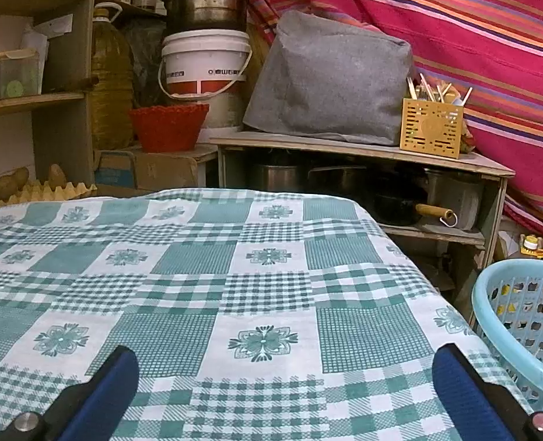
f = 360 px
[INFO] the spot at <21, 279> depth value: 0.317 meters
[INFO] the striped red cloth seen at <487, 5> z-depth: 0.896 meters
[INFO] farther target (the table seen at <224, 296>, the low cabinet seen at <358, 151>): the low cabinet
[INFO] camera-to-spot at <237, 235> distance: 0.449 meters
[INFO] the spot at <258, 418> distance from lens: 0.177 meters
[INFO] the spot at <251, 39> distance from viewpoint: 1.151 meters
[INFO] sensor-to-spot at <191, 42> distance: 0.998 meters
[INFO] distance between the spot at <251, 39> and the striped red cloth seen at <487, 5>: 0.841 meters
